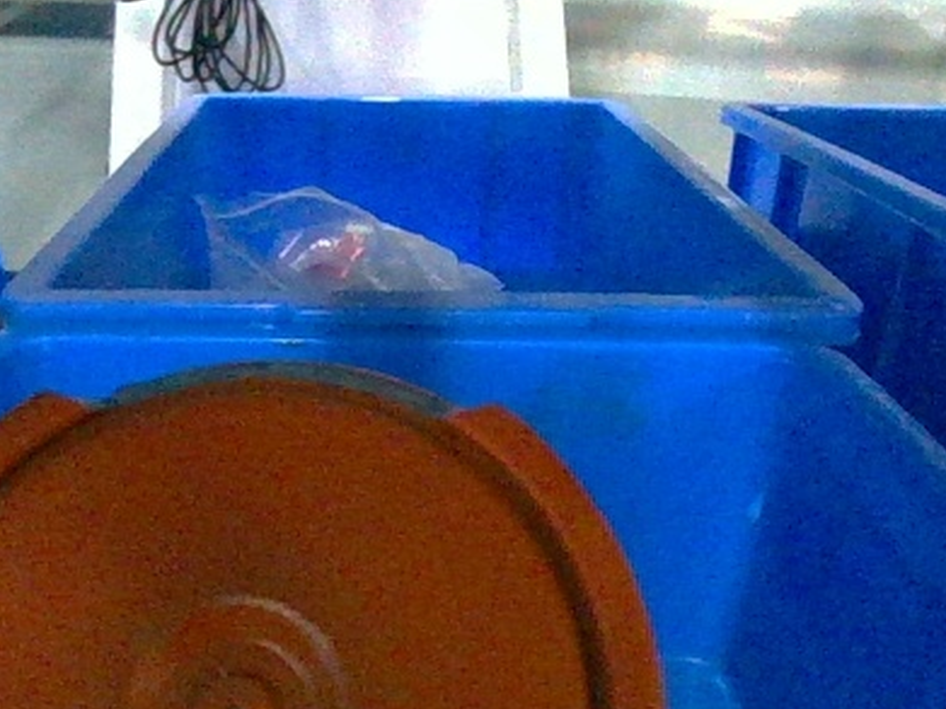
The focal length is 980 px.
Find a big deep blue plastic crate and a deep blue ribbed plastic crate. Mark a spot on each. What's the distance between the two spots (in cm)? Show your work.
Big deep blue plastic crate: at (531, 221), depth ≈ 82.1 cm
Deep blue ribbed plastic crate: at (835, 584), depth ≈ 34.8 cm
Difference across the image ≈ 26.4 cm
Depth difference = 82.1 - 34.8 = 47.3 cm
Straight-line distance = √(difference across the image² + depth difference²) = √(26.4² + 47.3²) = 54.2 cm
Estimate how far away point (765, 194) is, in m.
0.735
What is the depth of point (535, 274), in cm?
83.8
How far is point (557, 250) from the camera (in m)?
0.824
